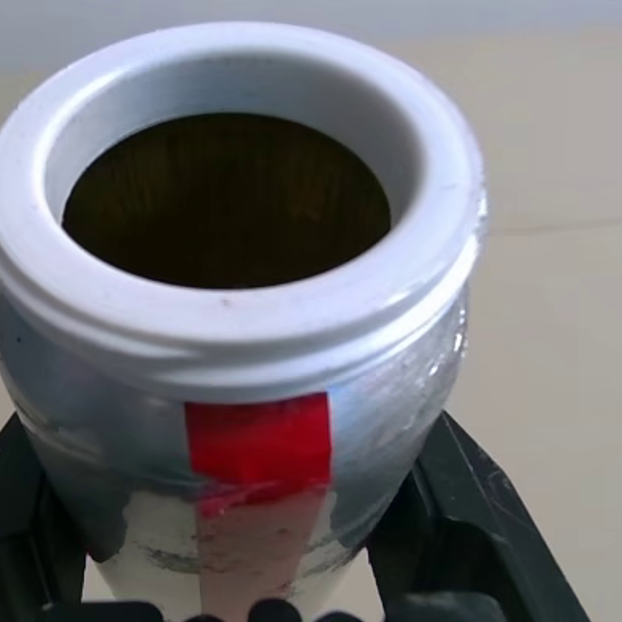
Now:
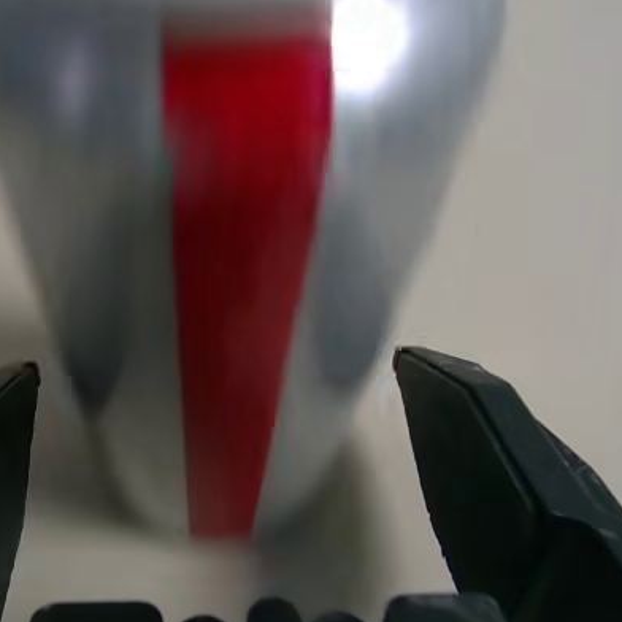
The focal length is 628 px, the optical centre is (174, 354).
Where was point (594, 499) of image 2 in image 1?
on the gripper
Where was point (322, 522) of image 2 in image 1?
out of view
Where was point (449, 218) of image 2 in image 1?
hidden
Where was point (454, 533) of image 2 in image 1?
on the gripper
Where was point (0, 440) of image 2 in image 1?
on the gripper
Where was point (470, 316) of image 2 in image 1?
out of view
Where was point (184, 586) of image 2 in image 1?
out of view
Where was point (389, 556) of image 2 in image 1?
out of view
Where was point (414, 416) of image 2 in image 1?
on the gripper
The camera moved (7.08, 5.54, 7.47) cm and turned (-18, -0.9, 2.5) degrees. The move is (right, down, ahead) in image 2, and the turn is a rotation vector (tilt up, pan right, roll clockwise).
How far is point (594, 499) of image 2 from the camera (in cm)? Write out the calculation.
Same point in image 1: it moves with the camera, so can't triangulate
Depth by eye ≈ 7.6 cm
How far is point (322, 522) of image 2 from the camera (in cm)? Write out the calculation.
Same point in image 1: out of view, so can't triangulate
Depth by eye ≈ 14.2 cm
